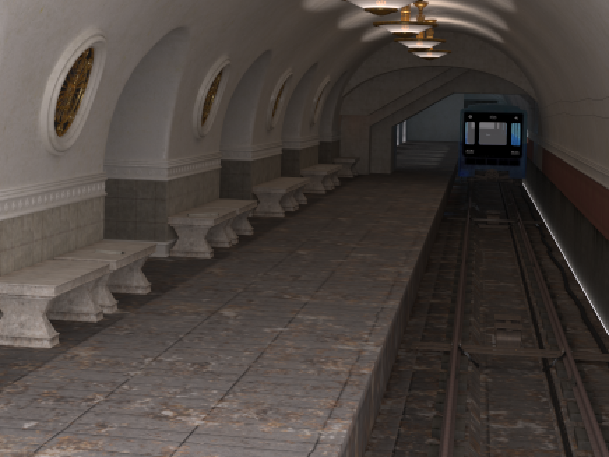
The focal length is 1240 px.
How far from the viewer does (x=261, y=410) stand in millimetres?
8223

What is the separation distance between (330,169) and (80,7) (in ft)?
58.7

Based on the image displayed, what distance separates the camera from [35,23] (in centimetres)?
972

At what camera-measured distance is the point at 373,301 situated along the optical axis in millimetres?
12866

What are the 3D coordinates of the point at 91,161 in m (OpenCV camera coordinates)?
(-2.18, -0.68, 12.55)

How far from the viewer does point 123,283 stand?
12813mm

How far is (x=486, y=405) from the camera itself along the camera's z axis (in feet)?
44.2

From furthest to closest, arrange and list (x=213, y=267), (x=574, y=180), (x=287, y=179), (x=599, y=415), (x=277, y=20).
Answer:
(x=287, y=179), (x=574, y=180), (x=277, y=20), (x=213, y=267), (x=599, y=415)

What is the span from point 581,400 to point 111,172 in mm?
6492

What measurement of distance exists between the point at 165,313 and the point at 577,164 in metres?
12.0

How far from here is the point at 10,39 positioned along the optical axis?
372 inches

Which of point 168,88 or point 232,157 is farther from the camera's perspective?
point 232,157

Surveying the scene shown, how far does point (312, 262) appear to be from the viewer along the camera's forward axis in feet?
51.9

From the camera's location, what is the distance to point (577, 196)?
21927mm

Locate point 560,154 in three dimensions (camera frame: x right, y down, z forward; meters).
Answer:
(5.34, -1.57, 26.31)

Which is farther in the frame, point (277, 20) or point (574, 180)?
point (574, 180)

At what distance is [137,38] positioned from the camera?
41.4 ft

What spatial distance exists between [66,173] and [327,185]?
17299mm

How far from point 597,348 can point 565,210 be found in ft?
34.4

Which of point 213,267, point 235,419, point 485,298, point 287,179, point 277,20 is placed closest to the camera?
point 235,419

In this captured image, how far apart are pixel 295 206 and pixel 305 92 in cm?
457

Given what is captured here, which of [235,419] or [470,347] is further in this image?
[470,347]

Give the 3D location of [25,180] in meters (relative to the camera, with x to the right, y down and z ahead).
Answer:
(-2.44, -0.41, 10.73)
